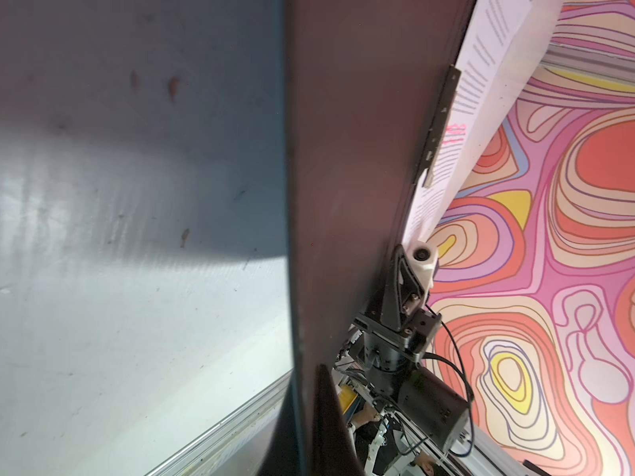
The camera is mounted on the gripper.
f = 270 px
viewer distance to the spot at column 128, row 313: 126 millimeters.
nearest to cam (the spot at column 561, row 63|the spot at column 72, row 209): The spot at column 72, row 209.
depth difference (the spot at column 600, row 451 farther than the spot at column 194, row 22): 589 millimeters.
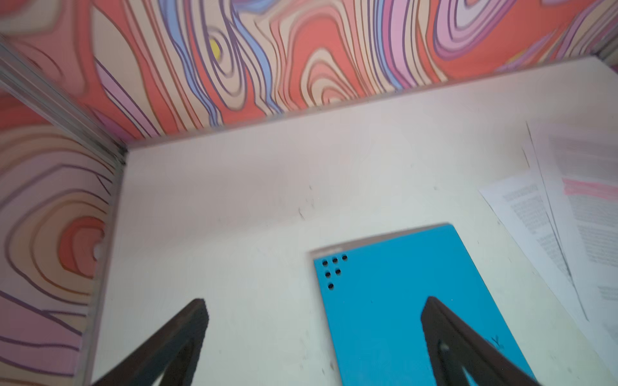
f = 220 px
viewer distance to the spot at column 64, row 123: 359 millimeters.
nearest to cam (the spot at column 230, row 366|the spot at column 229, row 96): The spot at column 230, row 366.
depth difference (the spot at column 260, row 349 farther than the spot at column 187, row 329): 206 millimeters.
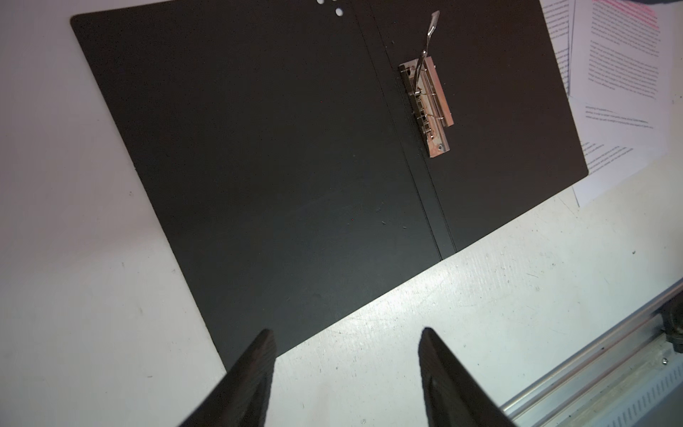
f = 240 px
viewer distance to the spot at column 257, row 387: 77 millimeters.
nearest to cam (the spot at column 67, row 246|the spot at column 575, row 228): The spot at column 67, row 246.
